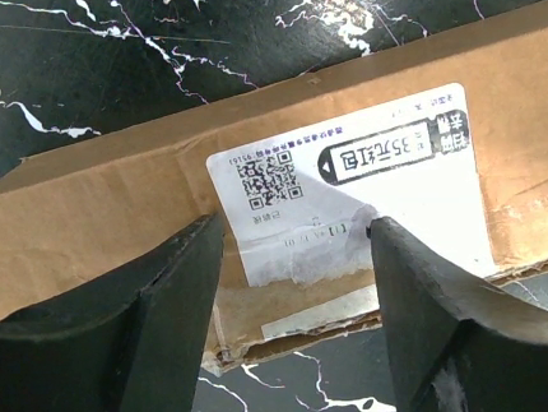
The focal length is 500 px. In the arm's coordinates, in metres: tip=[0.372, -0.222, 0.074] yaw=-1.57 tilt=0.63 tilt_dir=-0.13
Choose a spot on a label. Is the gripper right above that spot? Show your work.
Label: pixel (302, 191)
Where the gripper would land: (291, 228)
Offset right in the picture ≈ 0.003 m
Offset up in the picture ≈ 0.012 m
Picture right, in the arm's axes = (cos(yaw), sin(yaw)) = (cos(-1.57), sin(-1.57)) = (0.001, -1.000)
Picture up, in the arm's axes = (-sin(yaw), cos(yaw)) = (1.000, 0.001)
Move = offset right * picture right + offset up * picture up = 0.003 * (0.001, -1.000) + 0.012 * (1.000, 0.001) = (0.012, -0.003) m
Goal = tip + move = (0.372, -0.222) + (0.012, -0.003) = (0.384, -0.225) m
Length of the move = sqrt(0.012^2 + (-0.003)^2) = 0.012 m
Lined up (within 0.02 m)? 0.012 < 0.02, so yes
